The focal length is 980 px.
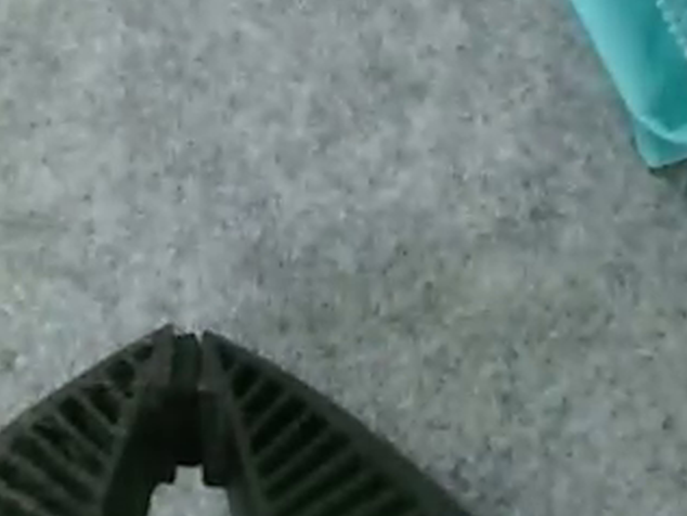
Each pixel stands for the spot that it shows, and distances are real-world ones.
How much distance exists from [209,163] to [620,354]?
6.6cm

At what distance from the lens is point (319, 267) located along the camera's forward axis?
0.478 ft

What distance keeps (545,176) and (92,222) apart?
2.68 inches

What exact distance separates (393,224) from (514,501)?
4.3cm

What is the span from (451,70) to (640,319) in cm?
4.6

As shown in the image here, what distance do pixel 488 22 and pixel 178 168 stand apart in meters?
0.052

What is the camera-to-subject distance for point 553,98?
0.151m

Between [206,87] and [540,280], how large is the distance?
0.057m

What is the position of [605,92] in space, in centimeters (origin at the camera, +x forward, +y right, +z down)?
(15.2, 3.9, -2.5)

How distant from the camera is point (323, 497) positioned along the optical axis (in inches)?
3.98

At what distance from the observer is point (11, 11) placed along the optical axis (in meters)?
0.146

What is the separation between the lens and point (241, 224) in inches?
5.72

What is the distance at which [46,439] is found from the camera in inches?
4.15

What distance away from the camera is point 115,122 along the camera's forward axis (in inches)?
5.72

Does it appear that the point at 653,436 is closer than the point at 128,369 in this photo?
No

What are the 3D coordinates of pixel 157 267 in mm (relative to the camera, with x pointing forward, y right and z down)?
(143, -28, 1)

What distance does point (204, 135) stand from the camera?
5.75 inches

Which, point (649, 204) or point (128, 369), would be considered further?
point (649, 204)

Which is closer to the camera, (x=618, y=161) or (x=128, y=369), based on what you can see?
(x=128, y=369)

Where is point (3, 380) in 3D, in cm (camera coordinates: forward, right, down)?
(14.0, -4.9, 1.8)

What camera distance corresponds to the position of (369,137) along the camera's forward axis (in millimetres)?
148
